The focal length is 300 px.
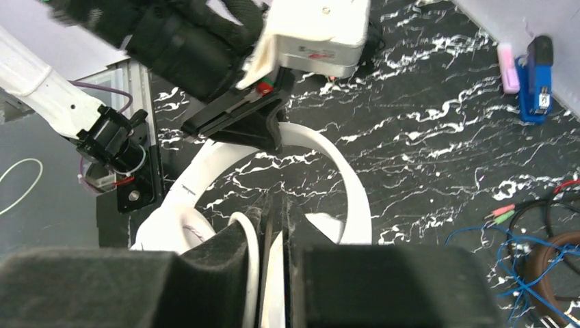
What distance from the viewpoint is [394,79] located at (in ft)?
1.90

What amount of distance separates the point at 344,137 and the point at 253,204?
200 mm

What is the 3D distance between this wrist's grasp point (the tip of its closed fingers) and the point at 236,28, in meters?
0.12

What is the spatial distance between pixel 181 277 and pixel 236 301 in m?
0.03

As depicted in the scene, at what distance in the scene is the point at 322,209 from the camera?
1.562 ft

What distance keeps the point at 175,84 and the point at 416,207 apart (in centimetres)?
39.4

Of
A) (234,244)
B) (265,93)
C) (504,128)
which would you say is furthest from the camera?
(504,128)

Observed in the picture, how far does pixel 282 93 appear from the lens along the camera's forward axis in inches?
7.32

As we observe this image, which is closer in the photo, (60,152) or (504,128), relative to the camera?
(504,128)

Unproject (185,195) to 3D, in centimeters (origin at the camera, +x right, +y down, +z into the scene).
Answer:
(-10.5, 2.8, 29.7)

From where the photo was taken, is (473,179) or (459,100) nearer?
(473,179)

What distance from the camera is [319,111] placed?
1.867 ft

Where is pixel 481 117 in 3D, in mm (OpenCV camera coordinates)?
(334, -87, 514)

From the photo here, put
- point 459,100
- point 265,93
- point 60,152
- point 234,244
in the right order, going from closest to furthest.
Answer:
point 234,244, point 265,93, point 459,100, point 60,152

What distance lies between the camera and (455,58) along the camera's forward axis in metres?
0.58

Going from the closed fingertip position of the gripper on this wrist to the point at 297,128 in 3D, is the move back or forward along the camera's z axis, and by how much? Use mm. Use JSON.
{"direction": "forward", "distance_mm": 105}

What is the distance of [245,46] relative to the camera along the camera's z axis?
0.19m

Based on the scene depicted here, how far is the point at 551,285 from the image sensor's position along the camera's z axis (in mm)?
383

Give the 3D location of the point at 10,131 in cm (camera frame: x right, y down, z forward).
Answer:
(-63.8, -8.1, 66.9)

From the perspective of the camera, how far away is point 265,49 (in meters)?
0.15

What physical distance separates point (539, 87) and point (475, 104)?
90 millimetres

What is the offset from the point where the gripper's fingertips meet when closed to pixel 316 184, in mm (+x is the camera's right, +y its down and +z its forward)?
(51, 11, 349)

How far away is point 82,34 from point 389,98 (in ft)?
2.16

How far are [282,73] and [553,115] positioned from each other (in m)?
0.55

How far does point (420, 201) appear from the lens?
0.46 m

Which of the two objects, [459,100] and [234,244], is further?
[459,100]

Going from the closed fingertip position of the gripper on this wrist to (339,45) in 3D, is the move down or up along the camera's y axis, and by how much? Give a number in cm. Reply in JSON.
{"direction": "up", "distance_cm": 7.4}
